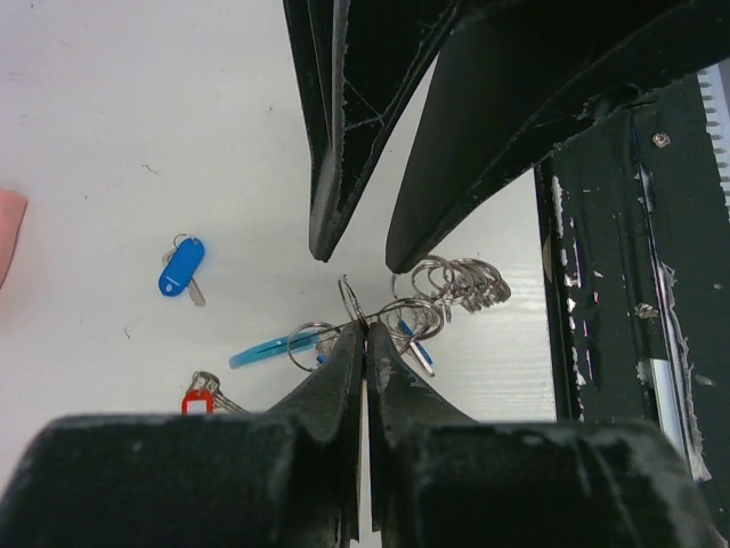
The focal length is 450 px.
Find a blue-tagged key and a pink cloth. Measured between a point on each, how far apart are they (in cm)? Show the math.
Blue-tagged key: at (178, 273), depth ≈ 33.2 cm
Pink cloth: at (14, 204), depth ≈ 35.8 cm
Offset across the image ≈ 15.6 cm
Depth offset = 35.8 - 33.2 = 2.6 cm
Straight-line distance = √(offset across the image² + depth offset²) = √(15.6² + 2.6²) = 15.8 cm
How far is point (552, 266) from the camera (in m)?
0.309
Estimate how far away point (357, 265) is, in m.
0.324
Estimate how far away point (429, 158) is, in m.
0.124
